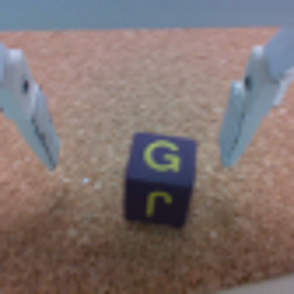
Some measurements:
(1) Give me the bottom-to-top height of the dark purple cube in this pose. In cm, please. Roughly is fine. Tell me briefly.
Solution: Its top is 4 cm up.
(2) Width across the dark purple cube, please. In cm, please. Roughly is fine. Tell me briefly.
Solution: The dark purple cube: about 3 cm.
